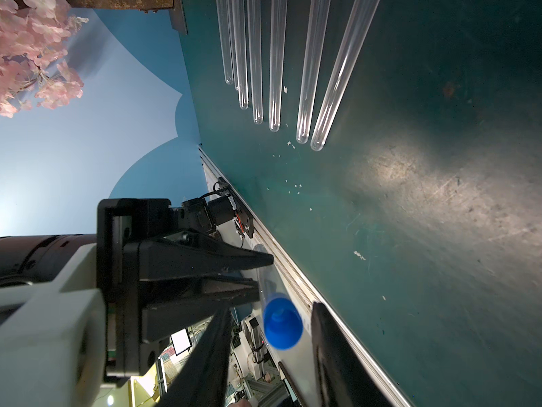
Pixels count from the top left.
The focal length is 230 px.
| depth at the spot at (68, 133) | 58.0 centimetres |
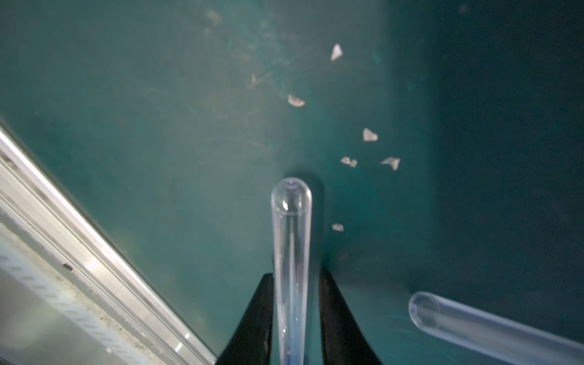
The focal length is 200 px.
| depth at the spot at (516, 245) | 6.9 centimetres |
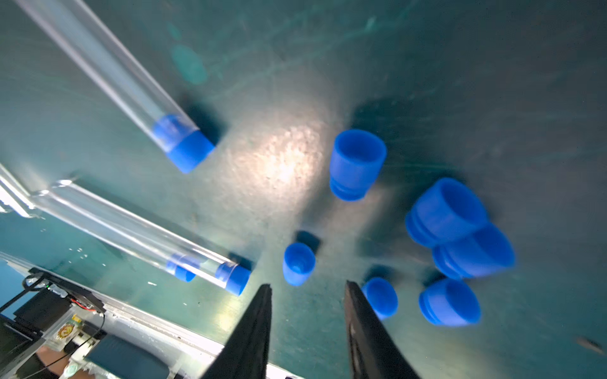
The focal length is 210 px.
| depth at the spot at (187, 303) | 24.5 centimetres |
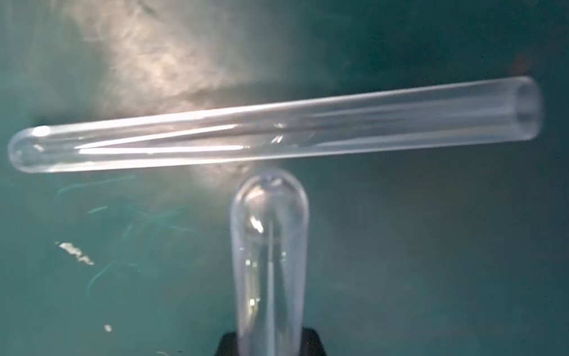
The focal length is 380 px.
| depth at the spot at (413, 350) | 16.8 centimetres |
